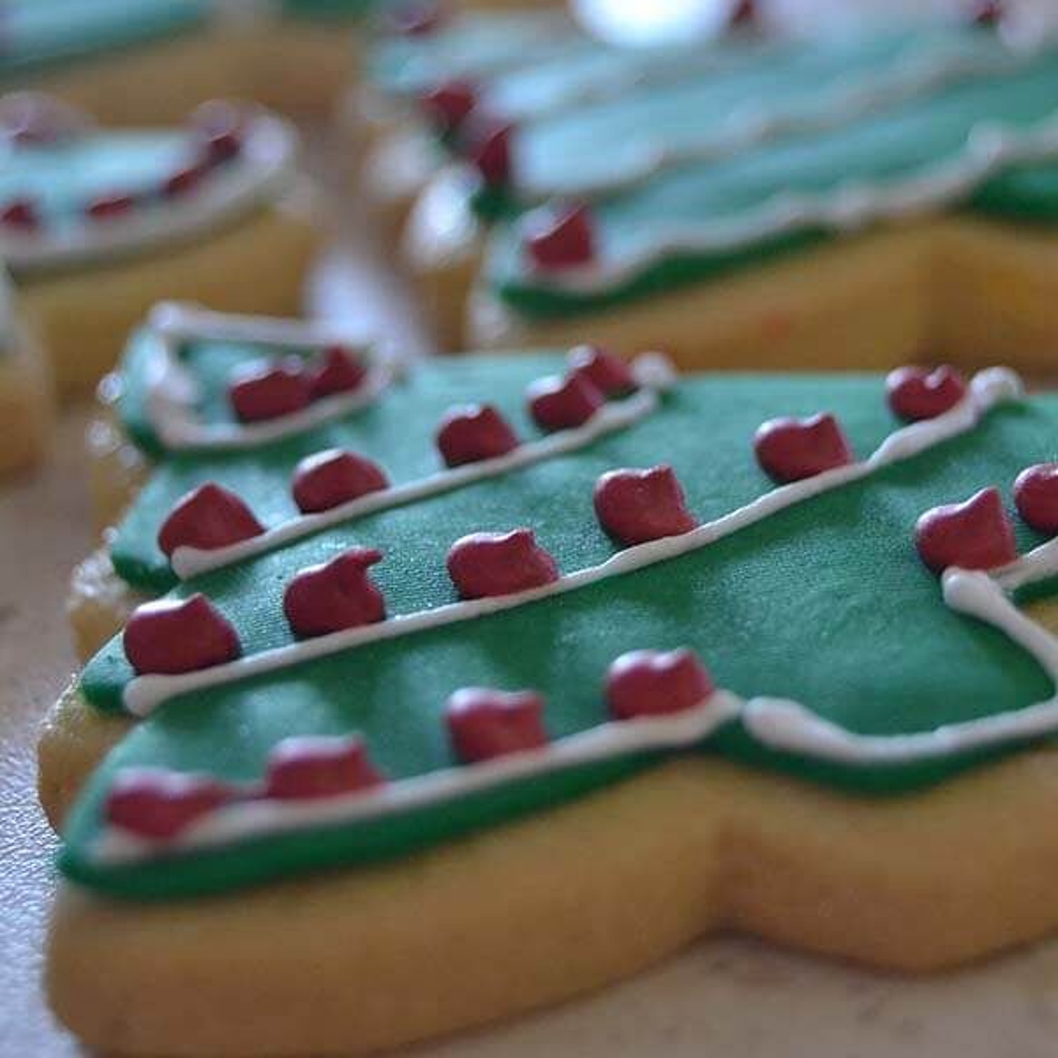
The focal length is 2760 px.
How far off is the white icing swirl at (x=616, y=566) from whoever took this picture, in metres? 0.138m
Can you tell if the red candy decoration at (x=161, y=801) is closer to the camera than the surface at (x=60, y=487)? yes
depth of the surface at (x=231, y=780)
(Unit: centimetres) 12.7cm
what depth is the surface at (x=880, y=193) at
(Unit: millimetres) 180mm
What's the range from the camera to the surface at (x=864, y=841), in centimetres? 12.5cm
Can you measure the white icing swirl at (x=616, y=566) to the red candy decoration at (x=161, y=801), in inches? 1.1in
